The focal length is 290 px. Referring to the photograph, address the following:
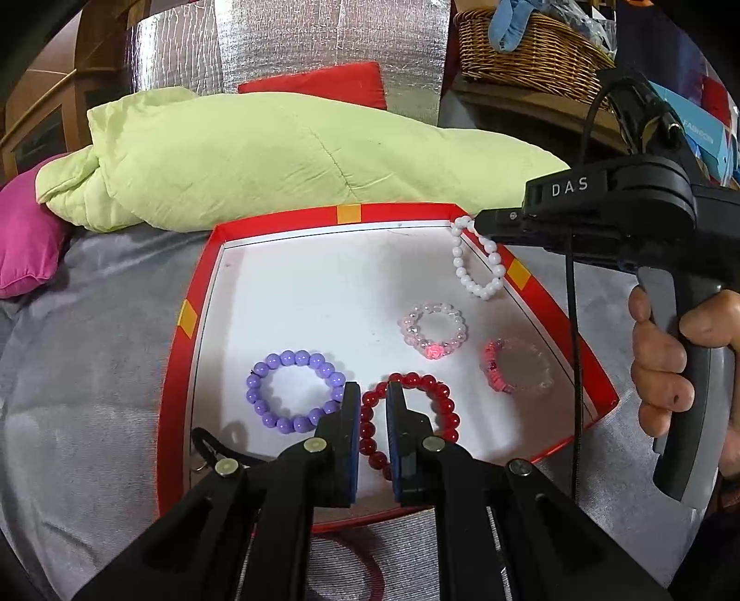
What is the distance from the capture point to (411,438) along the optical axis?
0.083 m

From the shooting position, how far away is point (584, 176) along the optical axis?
0.080 m

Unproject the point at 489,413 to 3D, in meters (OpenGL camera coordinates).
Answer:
(0.071, -0.057, -0.152)

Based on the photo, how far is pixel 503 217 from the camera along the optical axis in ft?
0.524

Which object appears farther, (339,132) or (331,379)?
(339,132)

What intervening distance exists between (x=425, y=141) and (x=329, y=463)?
13.58 inches

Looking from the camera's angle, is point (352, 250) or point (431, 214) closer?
point (352, 250)

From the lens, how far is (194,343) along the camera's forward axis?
17.4cm

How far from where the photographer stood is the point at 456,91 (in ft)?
2.319

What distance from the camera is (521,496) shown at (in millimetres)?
53

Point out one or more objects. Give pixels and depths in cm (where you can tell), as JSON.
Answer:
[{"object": "purple bead bracelet", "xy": [296, 391]}, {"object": "white bead bracelet", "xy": [477, 259]}, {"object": "red hoop", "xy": [376, 574]}, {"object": "red cushion", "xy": [324, 83], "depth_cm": 58.4}, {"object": "red bead bracelet", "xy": [442, 391]}, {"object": "light green duvet", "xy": [278, 153], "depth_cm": 24.8}]

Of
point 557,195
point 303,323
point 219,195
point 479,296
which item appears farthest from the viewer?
point 219,195

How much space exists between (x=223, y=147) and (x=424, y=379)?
28.7 centimetres

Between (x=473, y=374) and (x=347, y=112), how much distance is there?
0.304 metres

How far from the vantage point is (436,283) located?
0.234 m

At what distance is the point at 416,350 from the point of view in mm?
184

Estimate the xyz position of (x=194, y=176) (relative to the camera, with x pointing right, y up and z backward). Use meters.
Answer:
(-0.184, 0.147, -0.229)

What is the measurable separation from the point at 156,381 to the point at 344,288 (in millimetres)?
165
